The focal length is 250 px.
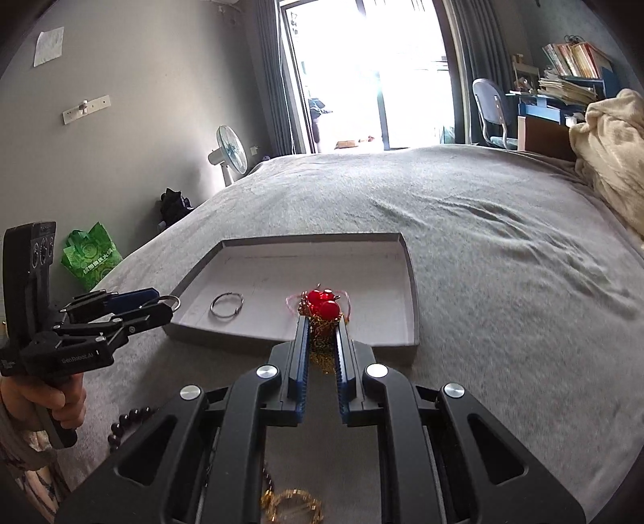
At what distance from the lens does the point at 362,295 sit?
11.55 inches

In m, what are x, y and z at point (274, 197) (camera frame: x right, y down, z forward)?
(-0.120, -0.180, 0.643)

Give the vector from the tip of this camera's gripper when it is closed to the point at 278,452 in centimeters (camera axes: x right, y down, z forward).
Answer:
(-3.3, 11.2, 2.4)

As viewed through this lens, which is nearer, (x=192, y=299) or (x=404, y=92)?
(x=192, y=299)

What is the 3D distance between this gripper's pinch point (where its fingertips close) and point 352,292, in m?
0.17

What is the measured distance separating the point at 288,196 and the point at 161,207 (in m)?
1.21

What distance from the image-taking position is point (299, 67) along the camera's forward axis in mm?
2101

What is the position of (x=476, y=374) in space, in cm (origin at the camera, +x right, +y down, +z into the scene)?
(14.2, 9.9, 17.5)

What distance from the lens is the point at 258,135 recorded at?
233.0 cm

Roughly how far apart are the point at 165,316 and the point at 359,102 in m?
2.93

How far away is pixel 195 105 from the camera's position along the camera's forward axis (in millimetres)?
1506

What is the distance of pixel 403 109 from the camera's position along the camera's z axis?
2.12 metres

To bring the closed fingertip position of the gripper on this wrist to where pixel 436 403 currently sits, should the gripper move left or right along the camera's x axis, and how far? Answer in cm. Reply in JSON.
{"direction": "right", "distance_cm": 3.8}

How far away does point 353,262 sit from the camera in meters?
0.35

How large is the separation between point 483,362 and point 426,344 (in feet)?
0.20

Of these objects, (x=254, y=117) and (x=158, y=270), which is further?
(x=254, y=117)

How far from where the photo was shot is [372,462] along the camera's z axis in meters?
0.14

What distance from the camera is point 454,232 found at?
1.194ft

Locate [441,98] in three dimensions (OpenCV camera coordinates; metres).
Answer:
(1.225, -1.659, 1.846)

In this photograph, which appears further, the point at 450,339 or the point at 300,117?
the point at 300,117

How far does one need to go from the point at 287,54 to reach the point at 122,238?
7.613ft

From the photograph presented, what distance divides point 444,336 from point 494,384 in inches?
2.92

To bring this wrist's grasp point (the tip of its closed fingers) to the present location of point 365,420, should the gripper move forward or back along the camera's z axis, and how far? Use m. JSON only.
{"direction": "back", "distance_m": 0.063}

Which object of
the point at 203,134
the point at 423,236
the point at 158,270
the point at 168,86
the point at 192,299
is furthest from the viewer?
the point at 203,134

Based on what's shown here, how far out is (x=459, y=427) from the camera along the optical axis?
49mm

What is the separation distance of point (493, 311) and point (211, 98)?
233.2 centimetres

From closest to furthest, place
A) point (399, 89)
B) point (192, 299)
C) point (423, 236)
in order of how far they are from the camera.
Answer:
point (192, 299) → point (423, 236) → point (399, 89)
